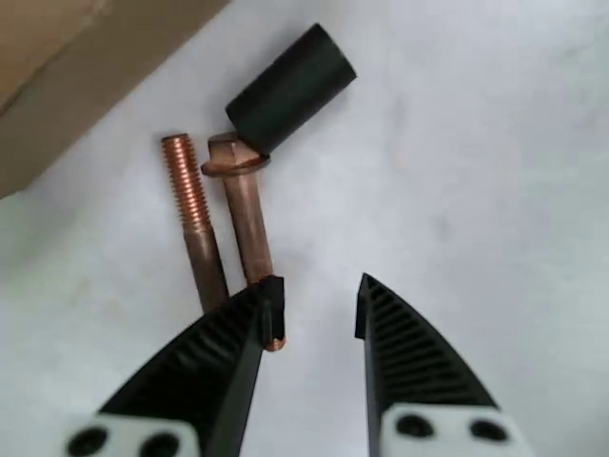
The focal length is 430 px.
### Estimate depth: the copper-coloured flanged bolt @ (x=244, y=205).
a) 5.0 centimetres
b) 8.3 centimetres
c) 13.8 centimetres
c

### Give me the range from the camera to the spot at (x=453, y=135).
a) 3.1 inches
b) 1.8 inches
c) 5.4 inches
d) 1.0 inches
c

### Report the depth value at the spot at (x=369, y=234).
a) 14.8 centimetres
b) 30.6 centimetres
a

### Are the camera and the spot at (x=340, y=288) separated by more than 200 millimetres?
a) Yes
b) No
b

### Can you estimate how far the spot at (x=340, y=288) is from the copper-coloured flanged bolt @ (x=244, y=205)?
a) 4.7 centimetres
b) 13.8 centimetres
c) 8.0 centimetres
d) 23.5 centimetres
a

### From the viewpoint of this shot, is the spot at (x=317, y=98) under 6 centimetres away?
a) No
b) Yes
a

